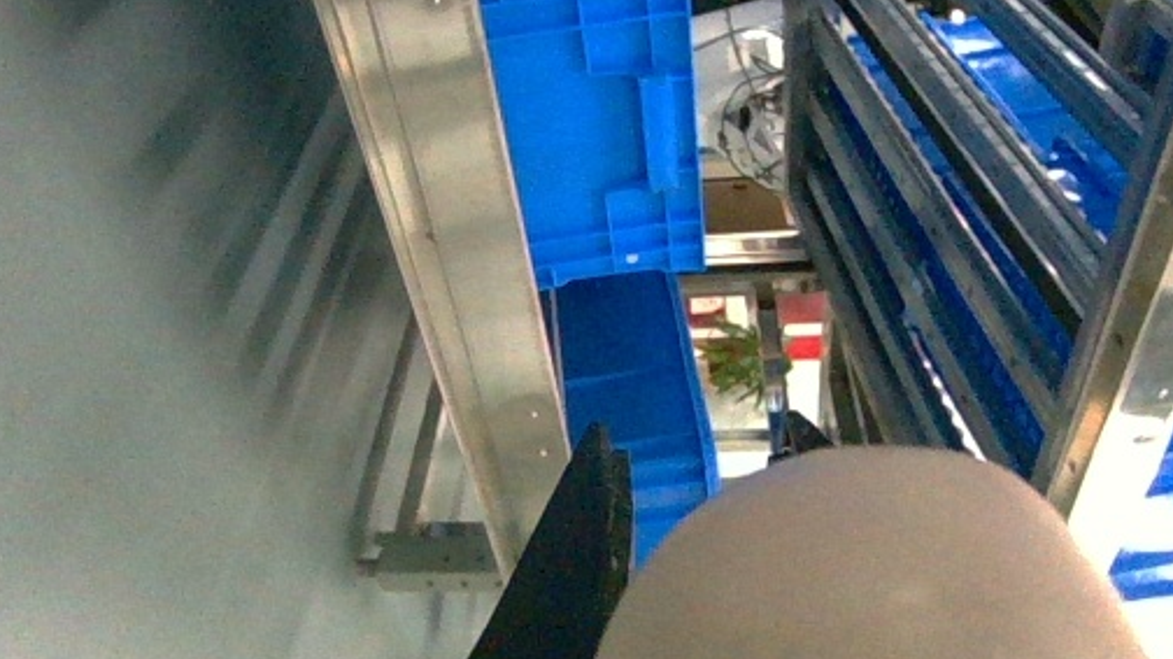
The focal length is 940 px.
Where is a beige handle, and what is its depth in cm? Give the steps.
Position in the image: (885, 622)
Edges: (617, 611), (1125, 611)
Span in pixels = 1125 − 617 = 508 px
Actual span ≈ 4.1 cm
Distance = focal length × actual span ÷ span in pixels = 940 × 4.1 ÷ 508 = 7.6 cm
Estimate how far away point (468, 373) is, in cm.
78.9
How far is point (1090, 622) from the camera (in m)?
0.07
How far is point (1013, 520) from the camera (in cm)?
8.1
